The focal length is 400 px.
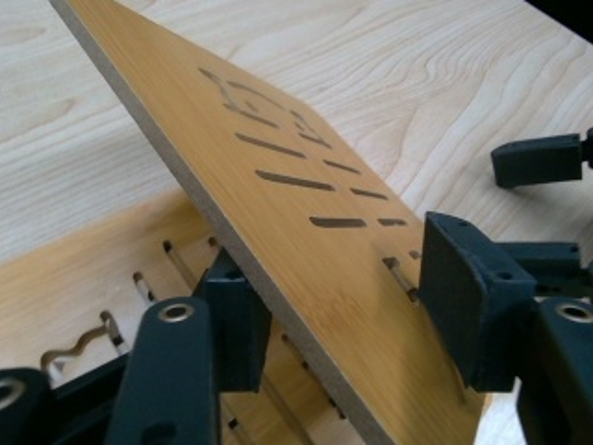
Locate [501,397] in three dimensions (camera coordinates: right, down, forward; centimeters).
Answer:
(7.8, 6.7, 15.0)

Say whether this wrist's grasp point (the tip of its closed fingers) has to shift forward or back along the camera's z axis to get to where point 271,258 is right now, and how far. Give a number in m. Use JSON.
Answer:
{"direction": "back", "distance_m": 0.040}

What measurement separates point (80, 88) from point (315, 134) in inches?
4.67

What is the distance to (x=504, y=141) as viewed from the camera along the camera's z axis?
0.237m

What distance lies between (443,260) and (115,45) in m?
0.087

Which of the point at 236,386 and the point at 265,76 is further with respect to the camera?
the point at 265,76

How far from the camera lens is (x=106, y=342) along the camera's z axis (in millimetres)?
133

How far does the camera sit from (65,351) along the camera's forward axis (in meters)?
0.129

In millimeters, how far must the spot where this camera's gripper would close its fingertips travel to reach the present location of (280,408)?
58

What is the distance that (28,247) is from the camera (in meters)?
0.152

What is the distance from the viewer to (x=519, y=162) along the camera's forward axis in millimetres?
200

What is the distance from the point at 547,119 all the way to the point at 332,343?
0.264m

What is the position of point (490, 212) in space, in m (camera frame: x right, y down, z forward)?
(0.100, -0.005, 0.205)

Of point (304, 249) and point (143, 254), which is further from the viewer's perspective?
point (143, 254)

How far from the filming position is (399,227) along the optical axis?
0.164 metres

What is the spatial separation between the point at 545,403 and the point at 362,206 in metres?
0.095

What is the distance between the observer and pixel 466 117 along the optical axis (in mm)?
244

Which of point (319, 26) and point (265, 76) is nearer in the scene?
point (265, 76)

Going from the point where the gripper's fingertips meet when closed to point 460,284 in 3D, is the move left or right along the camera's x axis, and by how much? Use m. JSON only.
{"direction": "right", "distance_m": 0.020}

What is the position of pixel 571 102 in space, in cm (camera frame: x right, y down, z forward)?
(19.3, -8.4, 27.4)

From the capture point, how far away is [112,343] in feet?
0.435

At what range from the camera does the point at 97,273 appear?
14.4cm

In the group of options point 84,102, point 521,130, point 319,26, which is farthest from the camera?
point 319,26

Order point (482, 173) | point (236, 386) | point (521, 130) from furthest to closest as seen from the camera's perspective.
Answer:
1. point (521, 130)
2. point (482, 173)
3. point (236, 386)

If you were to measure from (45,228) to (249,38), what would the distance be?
0.161 m

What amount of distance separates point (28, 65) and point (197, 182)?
7.21 inches

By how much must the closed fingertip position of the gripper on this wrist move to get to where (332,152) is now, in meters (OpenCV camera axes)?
(0.003, -0.039, 0.066)
